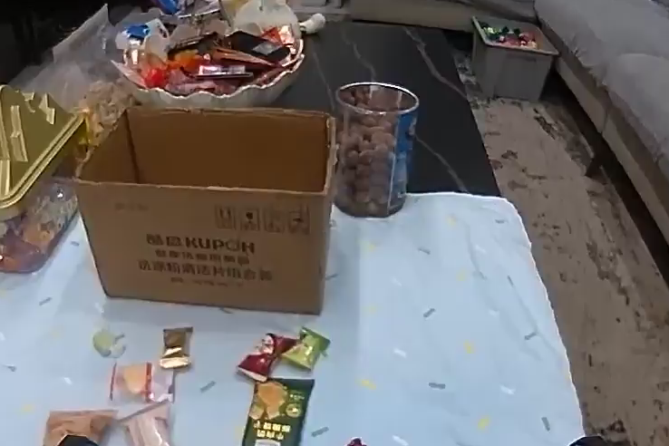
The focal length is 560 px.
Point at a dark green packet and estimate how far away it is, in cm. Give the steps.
Pixel: (277, 404)
Endpoints: (247, 415), (304, 424)
Size in pixels = √((304 − 247)² + (424 − 415)²) = 58 px
Real size ≈ 4.9 cm
Depth = focal length × real size ÷ size in pixels = 560 × 4.9 ÷ 58 = 47.3 cm
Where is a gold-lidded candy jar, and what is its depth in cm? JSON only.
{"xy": [5, 204], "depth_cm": 51.9}
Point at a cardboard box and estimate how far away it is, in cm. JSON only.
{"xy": [201, 208], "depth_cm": 47.2}
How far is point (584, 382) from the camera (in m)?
1.000
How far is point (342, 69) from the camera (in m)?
1.020
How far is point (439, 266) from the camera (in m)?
0.621
